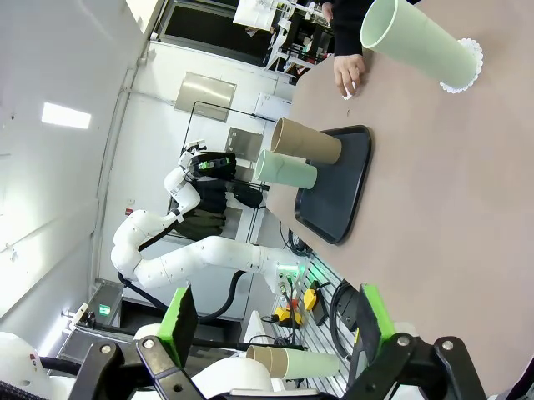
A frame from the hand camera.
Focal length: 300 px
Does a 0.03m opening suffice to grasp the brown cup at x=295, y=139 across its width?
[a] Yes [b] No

b

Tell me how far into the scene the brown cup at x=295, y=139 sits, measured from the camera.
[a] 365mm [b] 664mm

b

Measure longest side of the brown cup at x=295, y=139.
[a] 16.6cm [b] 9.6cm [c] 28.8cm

a

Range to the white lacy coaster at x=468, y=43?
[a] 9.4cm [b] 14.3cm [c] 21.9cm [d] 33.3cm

d

